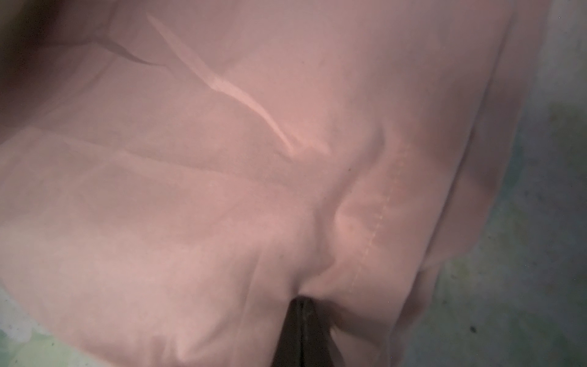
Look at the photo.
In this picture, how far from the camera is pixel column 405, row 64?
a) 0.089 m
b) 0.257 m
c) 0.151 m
a
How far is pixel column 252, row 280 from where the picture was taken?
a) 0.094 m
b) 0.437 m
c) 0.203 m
a
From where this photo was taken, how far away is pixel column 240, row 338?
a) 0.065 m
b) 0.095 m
b
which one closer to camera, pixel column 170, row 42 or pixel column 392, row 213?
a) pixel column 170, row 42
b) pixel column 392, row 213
b
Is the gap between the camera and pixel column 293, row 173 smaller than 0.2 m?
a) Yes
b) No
a
